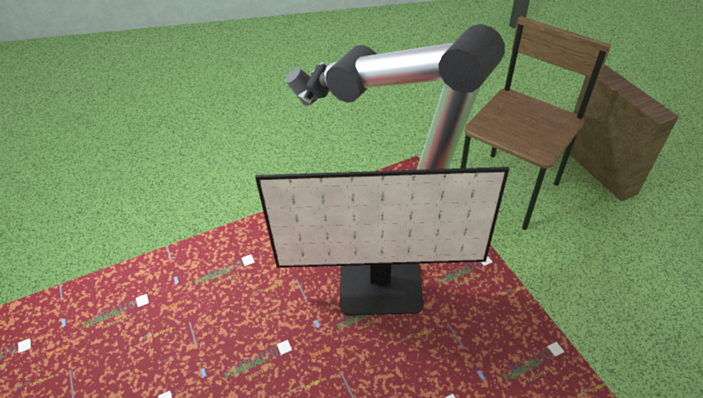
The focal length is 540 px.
Please verify whether the lens is less than 0.6 m from the monitor at [381, 227].
no
Please verify whether the lens is less than 0.8 m from point [322, 235].
no
Please verify whether the lens is less than 3 m from point [313, 287].
yes
